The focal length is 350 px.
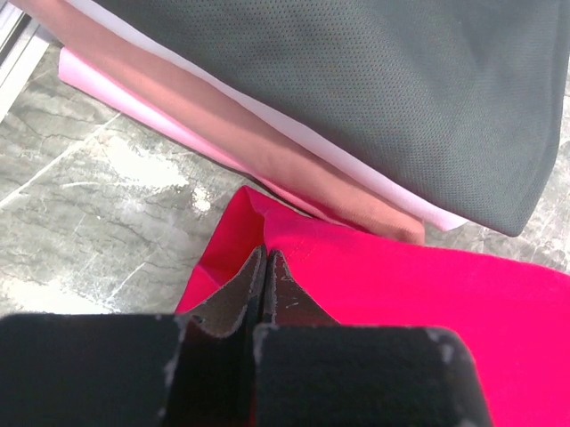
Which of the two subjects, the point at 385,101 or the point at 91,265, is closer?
the point at 385,101

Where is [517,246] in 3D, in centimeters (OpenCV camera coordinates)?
(20.7, 2.8, 30.6)

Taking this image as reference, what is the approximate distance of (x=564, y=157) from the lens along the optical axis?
321mm

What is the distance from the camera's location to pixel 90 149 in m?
0.20

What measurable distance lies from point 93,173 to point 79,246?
4.3cm

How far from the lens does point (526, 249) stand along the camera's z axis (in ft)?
1.01

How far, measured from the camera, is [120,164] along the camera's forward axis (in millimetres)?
205

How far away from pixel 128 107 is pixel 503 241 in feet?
1.01

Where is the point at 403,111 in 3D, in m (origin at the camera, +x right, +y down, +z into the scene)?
(0.047, -0.041, 0.135)

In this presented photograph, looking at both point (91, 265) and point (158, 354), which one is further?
point (91, 265)

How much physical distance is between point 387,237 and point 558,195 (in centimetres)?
21.6

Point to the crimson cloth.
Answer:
(401,285)

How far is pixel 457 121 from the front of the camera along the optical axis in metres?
0.14

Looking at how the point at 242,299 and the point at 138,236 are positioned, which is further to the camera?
the point at 138,236

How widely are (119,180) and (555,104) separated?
240 millimetres

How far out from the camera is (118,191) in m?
0.20

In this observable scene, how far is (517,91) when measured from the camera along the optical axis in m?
0.16

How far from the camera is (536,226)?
0.31 meters
